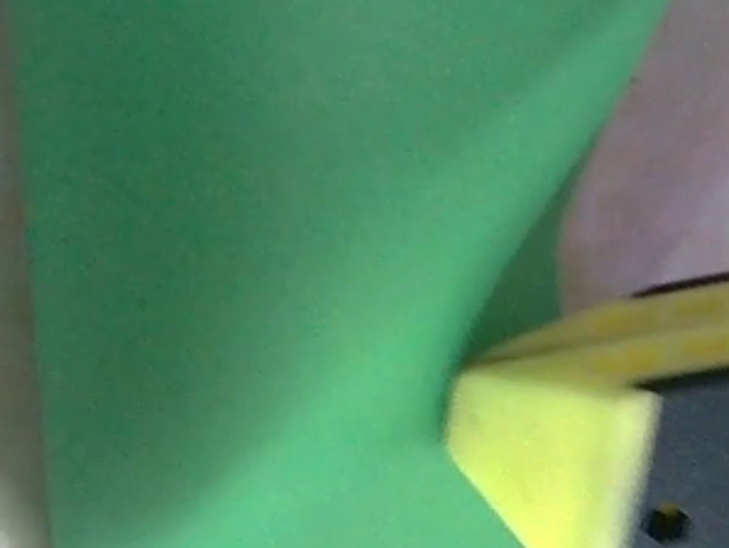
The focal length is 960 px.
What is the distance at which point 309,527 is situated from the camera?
0.458ft

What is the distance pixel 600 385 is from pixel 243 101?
2.30 inches

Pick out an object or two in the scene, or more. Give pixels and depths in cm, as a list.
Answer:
- sheet (245, 206): 12.3 cm

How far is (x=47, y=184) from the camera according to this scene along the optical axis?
0.107 metres

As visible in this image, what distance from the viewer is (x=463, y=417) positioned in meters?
0.149

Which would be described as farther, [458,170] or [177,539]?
[458,170]

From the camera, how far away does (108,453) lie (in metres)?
0.117

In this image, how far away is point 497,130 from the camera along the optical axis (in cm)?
15.1

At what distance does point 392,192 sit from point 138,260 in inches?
1.55

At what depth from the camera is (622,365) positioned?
0.130 metres

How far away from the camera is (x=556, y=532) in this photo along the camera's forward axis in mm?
131

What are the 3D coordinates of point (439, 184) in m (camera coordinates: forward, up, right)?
(0.145, 0.013, 0.011)

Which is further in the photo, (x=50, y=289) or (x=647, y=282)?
(x=647, y=282)

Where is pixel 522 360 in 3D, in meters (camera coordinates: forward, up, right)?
(0.145, -0.013, 0.024)

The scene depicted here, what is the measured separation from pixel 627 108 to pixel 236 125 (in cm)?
8.3

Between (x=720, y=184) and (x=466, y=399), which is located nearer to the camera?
(x=466, y=399)

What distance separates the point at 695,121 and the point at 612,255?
3.6 cm

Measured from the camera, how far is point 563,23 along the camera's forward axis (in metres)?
0.157
